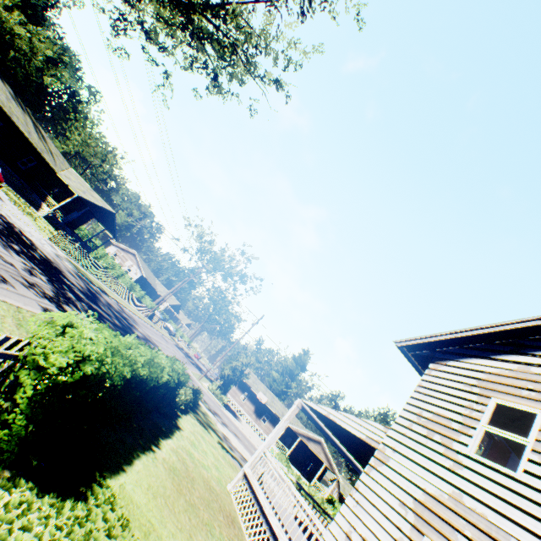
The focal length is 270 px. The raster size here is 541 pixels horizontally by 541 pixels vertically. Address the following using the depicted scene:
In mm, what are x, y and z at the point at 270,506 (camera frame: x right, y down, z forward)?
(-14, 7677, 8789)

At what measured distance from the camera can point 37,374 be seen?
3.54 metres

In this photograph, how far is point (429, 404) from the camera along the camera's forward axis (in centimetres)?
778

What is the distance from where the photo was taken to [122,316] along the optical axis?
2305 cm

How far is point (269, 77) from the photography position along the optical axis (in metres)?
19.4

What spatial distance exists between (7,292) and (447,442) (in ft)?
41.3

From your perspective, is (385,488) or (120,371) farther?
(385,488)

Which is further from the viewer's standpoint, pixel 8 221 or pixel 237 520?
pixel 8 221

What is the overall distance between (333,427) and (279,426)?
234 cm

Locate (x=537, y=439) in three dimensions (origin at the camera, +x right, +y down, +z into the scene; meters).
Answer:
(5.47, 3.46, 5.55)

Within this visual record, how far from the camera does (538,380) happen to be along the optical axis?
6.38m

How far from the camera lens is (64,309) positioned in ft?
36.5

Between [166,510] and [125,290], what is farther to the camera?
[125,290]

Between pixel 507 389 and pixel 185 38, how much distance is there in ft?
74.3

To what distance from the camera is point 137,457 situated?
6723 mm

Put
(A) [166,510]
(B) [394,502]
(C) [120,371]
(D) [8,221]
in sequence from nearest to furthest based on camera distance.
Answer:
(C) [120,371] < (A) [166,510] < (B) [394,502] < (D) [8,221]

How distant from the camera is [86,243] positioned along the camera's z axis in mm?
38375

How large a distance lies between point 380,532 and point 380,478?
1.16 m

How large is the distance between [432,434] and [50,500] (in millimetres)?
8063

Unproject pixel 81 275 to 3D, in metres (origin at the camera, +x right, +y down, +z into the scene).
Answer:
(-15.11, 0.37, 21.64)

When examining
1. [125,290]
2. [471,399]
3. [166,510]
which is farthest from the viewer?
[125,290]

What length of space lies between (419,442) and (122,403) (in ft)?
24.4

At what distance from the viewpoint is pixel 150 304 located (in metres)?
44.2
